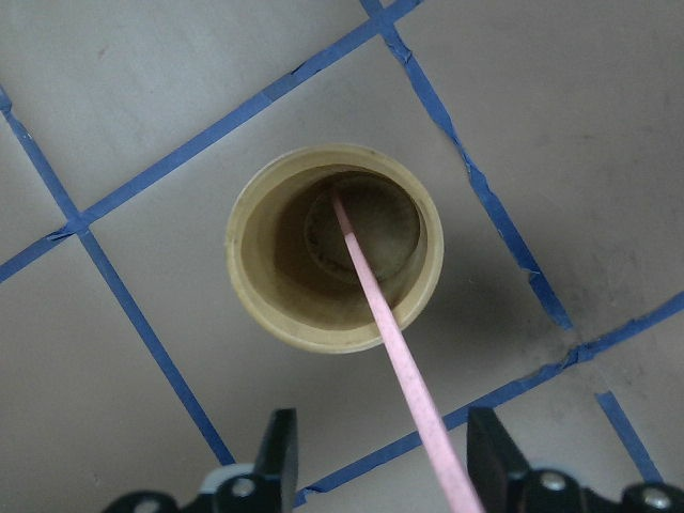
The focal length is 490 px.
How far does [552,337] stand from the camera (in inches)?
12.06

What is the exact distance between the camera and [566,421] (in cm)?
31.2

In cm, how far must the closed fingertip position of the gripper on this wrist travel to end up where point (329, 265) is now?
15.7

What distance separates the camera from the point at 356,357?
1.060ft

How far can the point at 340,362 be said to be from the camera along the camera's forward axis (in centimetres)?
32.5

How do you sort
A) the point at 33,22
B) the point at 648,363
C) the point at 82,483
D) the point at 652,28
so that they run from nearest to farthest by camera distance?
the point at 652,28 → the point at 648,363 → the point at 33,22 → the point at 82,483

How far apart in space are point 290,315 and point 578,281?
0.191m

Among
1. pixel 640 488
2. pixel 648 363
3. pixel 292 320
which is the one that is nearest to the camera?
pixel 640 488

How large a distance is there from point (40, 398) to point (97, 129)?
197 mm

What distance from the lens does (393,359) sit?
0.537 ft

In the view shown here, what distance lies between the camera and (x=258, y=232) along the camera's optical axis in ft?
0.705

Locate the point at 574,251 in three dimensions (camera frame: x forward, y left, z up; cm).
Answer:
(29.9, -13.7, 0.1)

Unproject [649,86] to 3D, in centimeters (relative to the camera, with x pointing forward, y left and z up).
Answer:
(28.3, -17.3, 9.6)

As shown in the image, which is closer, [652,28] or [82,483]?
[652,28]

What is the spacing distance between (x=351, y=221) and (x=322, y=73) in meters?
0.093

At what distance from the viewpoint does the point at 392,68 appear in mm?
299

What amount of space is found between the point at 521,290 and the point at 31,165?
33.4cm

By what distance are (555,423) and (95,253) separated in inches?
12.72

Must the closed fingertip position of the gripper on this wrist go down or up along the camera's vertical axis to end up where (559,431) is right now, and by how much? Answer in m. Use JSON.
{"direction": "down", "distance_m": 0.053}

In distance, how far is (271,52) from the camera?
30.7 centimetres

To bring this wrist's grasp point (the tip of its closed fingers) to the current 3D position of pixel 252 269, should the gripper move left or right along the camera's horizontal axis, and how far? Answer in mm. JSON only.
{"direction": "left", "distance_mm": 51}

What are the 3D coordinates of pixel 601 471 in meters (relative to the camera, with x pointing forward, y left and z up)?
(0.313, -0.161, -0.139)

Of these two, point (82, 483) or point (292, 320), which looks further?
point (82, 483)

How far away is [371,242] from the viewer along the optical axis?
0.991 ft

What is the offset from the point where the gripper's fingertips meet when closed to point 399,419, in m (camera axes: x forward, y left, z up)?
(0.165, -0.023, -0.049)

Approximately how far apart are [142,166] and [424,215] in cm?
21.9
